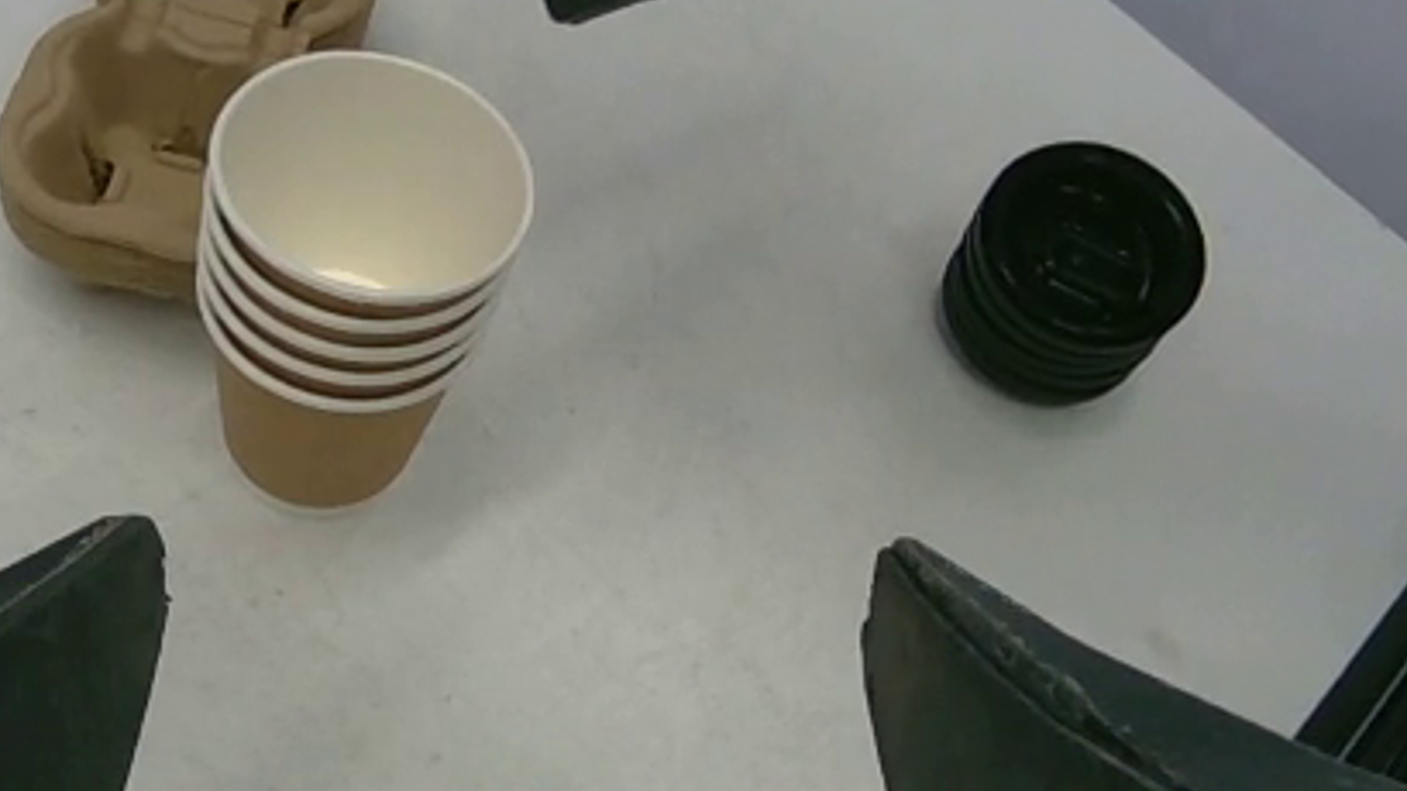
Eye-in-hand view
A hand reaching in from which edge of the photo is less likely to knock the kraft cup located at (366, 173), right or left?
right
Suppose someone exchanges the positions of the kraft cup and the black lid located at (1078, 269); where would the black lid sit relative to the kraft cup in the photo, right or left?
left
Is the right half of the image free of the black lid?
no
